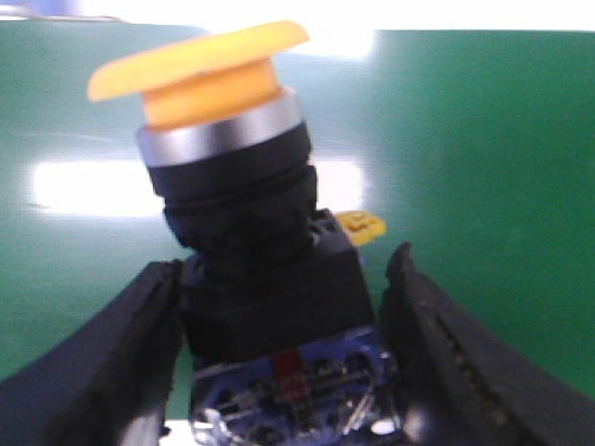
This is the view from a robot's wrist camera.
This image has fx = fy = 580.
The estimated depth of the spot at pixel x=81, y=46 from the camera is 21 cm.
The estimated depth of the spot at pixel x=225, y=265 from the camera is 11 cm.
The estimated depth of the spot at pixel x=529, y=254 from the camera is 23 cm.
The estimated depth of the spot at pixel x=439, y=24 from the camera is 27 cm.
